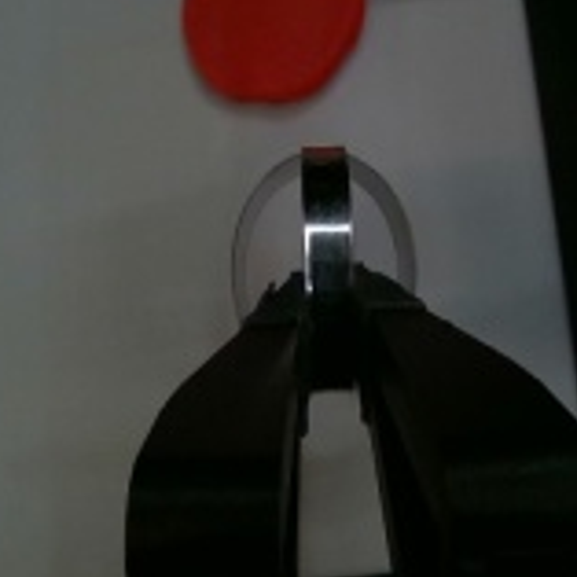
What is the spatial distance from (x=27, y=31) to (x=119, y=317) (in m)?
0.114

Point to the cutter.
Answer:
(328, 222)

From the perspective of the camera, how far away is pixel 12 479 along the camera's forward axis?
26.1cm

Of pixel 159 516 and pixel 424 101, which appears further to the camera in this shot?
pixel 424 101

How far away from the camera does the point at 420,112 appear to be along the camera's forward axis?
24.3 cm

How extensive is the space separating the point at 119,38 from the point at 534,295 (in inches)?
7.98

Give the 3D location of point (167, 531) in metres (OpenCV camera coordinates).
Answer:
(-0.015, 0.022, 0.073)

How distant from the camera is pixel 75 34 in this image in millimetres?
266

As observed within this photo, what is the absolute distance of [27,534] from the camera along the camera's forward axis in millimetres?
259

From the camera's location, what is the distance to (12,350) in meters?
0.264

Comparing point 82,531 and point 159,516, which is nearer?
point 159,516

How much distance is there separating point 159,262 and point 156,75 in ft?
0.212

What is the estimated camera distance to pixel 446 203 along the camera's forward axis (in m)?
0.240

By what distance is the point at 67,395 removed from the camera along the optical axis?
259mm

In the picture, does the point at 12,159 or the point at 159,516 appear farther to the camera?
the point at 12,159

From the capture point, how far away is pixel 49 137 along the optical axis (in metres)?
0.265

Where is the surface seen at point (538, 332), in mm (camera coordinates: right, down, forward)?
(102, 13, 234)

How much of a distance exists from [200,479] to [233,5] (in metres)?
0.205
